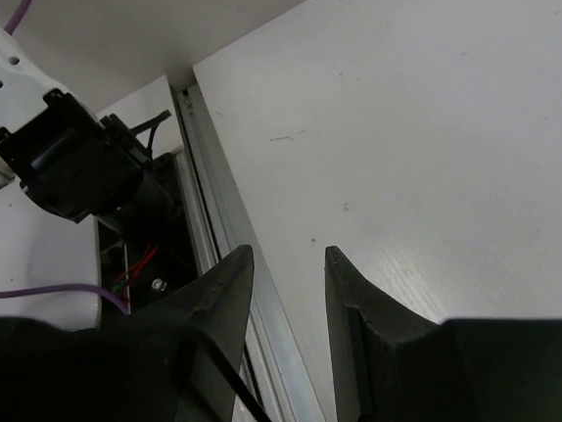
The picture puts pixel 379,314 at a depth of 8.1 cm.
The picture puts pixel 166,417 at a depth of 6.8 cm.
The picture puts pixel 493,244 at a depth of 26.0 cm.
